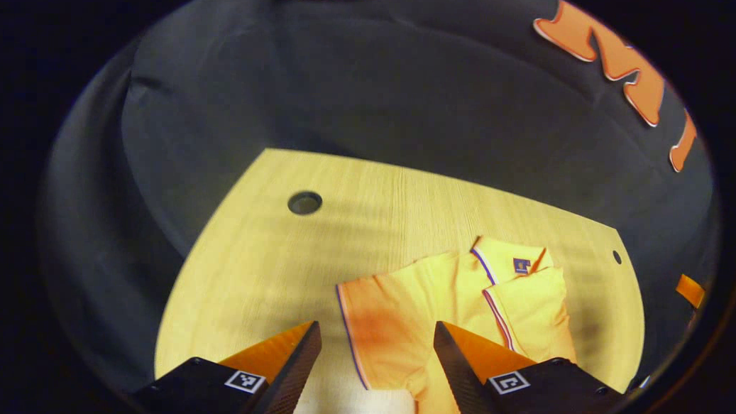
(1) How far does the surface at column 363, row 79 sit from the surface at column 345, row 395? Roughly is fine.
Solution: ~48 cm.
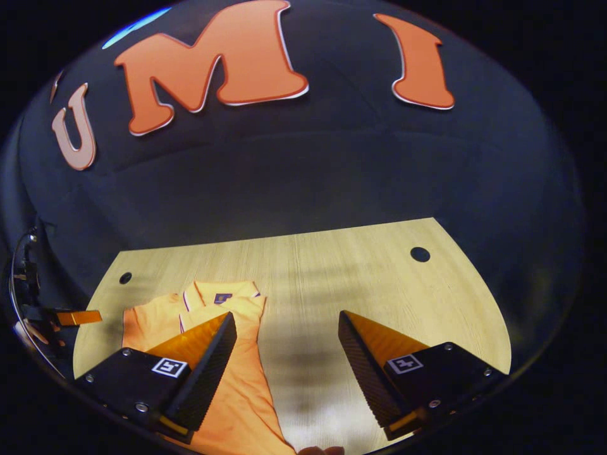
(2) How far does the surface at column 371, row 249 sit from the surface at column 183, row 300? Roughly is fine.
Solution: ~47 cm.
